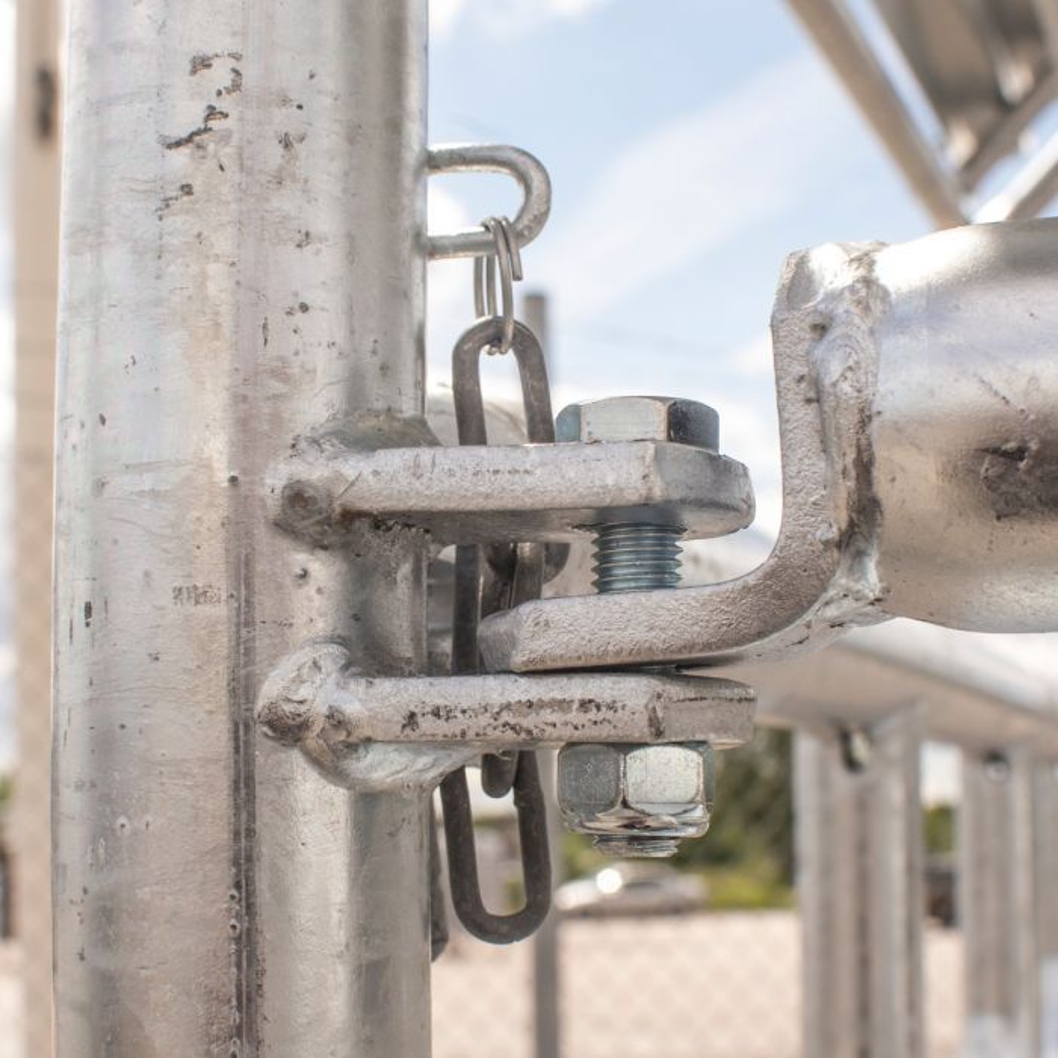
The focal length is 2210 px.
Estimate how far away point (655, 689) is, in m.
0.348
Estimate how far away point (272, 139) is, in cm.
35.7
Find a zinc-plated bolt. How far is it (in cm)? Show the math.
Location: (637, 573)
Edges: (632, 854), (641, 396)
Apparent size = sqrt((641 - 632)^2 + (854 - 396)^2) = 458 px
True size: about 7.7 cm
Depth = focal length * true size / apparent size = 2210 * 7.7 / 458 = 37.2 cm
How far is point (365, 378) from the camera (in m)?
0.362
